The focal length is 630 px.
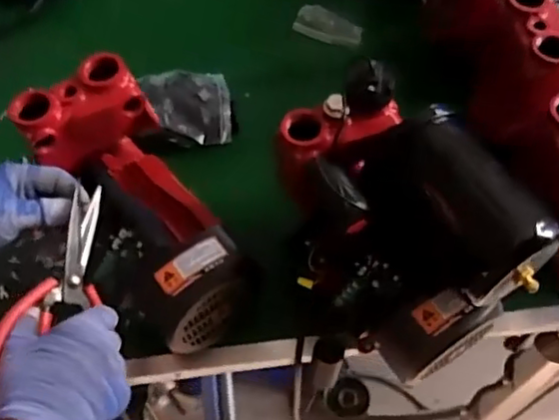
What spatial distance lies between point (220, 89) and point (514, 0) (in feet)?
1.20

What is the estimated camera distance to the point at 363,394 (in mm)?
1321

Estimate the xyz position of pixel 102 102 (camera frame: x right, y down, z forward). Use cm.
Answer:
(-16.4, -10.0, 59.5)

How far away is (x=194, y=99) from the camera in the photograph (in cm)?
79.3

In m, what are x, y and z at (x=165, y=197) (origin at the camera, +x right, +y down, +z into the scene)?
(-0.113, -0.013, 0.628)

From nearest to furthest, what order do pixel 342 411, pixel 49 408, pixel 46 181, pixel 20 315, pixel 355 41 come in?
pixel 49 408 → pixel 20 315 → pixel 46 181 → pixel 355 41 → pixel 342 411

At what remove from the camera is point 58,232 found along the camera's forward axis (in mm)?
585

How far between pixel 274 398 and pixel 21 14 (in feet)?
2.75

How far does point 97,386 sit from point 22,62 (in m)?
0.57

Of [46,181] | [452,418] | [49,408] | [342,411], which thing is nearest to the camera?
[49,408]

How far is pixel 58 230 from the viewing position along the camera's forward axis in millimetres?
584

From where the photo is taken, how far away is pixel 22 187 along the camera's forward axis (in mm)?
572

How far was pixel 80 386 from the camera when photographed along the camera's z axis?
18.81 inches

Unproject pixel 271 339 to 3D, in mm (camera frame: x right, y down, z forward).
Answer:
(-9, 138, 673)

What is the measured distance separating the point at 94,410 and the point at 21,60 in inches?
23.12

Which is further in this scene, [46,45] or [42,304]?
[46,45]

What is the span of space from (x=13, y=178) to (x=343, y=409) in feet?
3.10

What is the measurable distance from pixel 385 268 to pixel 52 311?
292 millimetres

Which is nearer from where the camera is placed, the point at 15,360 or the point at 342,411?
the point at 15,360

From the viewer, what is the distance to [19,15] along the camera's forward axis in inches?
35.49

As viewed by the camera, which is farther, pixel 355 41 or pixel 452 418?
pixel 452 418

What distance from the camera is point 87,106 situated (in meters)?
0.59

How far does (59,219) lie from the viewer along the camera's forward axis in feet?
1.91
